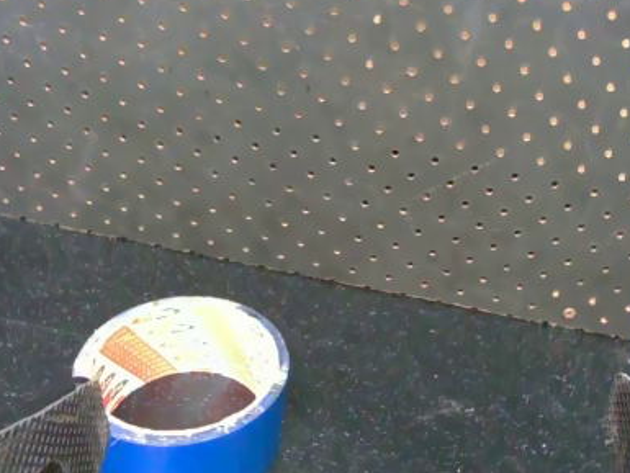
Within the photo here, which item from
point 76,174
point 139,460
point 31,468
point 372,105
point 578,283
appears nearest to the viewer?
point 31,468

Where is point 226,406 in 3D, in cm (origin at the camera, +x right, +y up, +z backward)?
(-4.6, -8.9, -28.8)

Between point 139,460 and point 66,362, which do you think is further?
point 66,362

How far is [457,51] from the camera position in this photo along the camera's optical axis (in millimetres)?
303

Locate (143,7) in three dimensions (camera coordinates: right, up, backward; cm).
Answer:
(-10.3, 13.8, -32.7)

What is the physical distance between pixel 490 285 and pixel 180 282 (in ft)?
0.69

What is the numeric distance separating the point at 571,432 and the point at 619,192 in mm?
148

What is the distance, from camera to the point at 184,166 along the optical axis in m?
0.37

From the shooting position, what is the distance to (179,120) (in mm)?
354

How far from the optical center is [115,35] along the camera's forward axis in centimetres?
33.8

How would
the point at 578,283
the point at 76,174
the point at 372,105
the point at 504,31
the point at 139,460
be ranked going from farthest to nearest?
the point at 76,174, the point at 578,283, the point at 372,105, the point at 504,31, the point at 139,460

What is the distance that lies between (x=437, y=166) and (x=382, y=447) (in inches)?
6.68

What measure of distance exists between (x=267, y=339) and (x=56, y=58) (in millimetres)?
234

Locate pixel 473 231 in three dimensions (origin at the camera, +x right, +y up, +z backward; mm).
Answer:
(106, 3, -350)

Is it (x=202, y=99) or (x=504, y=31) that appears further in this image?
(x=202, y=99)

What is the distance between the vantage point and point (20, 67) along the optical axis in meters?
0.36

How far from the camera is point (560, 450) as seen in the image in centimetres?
28.3

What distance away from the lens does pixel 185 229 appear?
1.280ft

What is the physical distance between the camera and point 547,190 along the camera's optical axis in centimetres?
32.8

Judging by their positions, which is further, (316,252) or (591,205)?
(316,252)

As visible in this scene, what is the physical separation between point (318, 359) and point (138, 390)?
0.328ft

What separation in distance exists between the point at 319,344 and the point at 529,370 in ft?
0.44

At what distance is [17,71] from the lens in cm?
36.0
